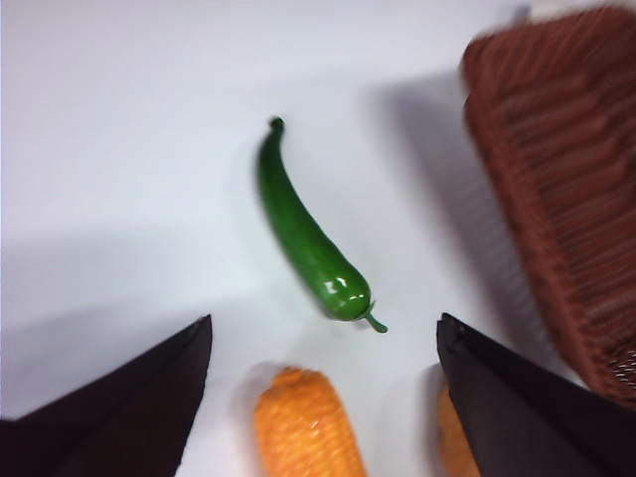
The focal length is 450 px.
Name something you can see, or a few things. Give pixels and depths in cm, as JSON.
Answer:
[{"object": "basket", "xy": [566, 190], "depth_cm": 37.1}, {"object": "corn", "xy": [303, 428], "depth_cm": 21.7}, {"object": "whole cucumber", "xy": [310, 239], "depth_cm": 29.3}]

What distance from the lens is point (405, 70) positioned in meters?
0.45

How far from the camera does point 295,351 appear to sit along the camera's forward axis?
11.42 inches

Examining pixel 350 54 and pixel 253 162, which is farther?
pixel 350 54

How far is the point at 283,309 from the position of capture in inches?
11.72

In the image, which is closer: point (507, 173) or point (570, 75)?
point (507, 173)

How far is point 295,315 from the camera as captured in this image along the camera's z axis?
300mm

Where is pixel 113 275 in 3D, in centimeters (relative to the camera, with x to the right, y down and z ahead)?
(-12.3, 2.1, 26.3)

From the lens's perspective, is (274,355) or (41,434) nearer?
(41,434)

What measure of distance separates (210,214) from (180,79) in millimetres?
113

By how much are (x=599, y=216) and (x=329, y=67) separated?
0.852 feet

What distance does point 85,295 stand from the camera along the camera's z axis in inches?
9.95

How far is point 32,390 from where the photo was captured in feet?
0.74

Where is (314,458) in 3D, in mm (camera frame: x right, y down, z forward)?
(-5, 103, 213)

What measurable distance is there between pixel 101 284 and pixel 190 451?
105 millimetres

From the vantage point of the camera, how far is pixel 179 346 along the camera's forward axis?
10.8 centimetres

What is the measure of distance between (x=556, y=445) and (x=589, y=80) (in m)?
0.40

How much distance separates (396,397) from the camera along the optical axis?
305 mm
